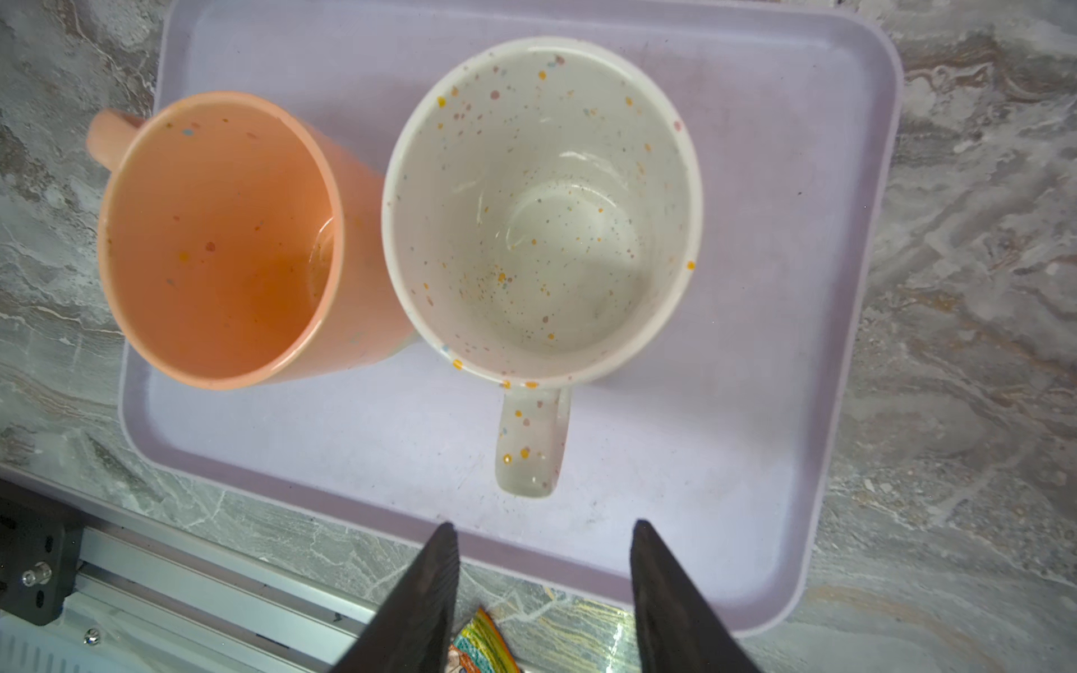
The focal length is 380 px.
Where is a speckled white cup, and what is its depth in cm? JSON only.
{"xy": [544, 204], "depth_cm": 19.1}
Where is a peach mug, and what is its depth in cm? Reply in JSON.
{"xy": [244, 276], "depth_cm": 17.1}
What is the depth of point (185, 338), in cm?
13.5
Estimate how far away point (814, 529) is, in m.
0.169
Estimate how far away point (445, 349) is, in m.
0.108
